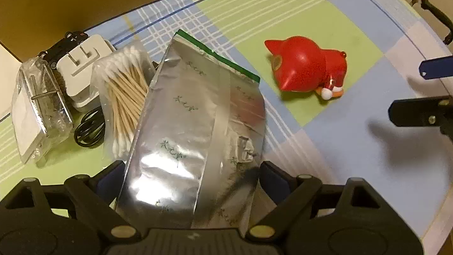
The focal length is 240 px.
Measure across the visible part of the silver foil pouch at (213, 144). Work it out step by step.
Actual size ≈ 7.6 cm
Edge pixels: (138, 125), (260, 157)
Size in the image = √((260 − 138)² + (157 − 125)²) = 126 px
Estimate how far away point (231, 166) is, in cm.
12.7
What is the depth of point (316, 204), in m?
0.082
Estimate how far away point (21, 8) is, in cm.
17.2
